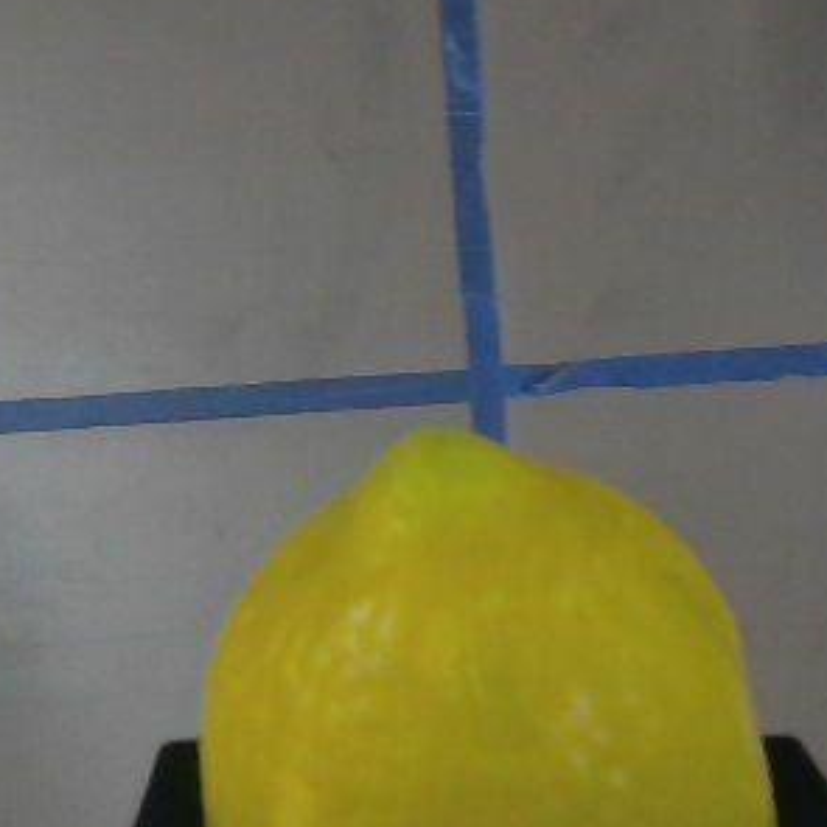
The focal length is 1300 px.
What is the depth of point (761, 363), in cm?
37.0
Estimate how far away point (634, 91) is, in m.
0.350
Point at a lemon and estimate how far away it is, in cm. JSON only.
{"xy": [483, 775], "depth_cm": 11.8}
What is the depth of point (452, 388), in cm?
37.3
